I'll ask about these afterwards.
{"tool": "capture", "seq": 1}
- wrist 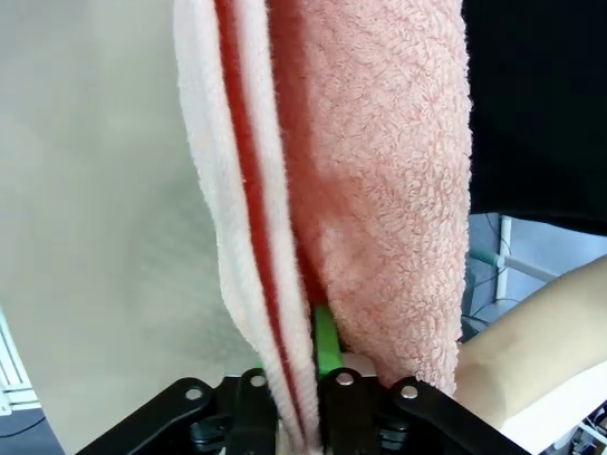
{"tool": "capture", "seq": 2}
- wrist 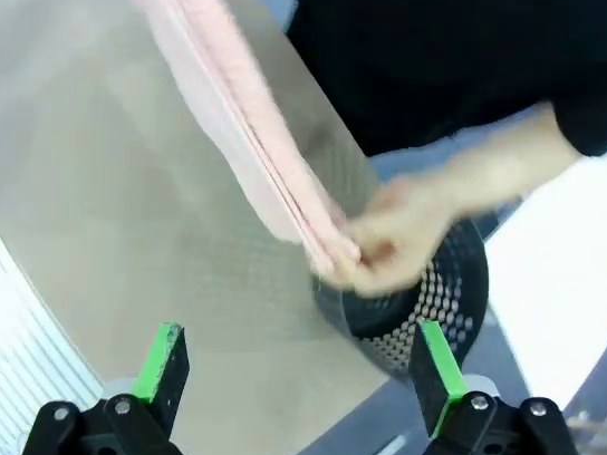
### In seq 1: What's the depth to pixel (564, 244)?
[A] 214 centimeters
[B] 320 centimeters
[A] 214 centimeters

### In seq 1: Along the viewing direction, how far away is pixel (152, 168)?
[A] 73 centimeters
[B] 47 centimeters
[B] 47 centimeters

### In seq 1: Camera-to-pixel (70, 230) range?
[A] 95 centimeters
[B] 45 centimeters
[B] 45 centimeters

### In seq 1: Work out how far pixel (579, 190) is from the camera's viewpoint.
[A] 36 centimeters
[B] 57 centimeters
[A] 36 centimeters

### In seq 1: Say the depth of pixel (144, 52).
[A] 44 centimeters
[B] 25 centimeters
[A] 44 centimeters

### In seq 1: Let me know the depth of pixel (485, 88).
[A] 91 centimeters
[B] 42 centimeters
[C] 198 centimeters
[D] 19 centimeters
[B] 42 centimeters

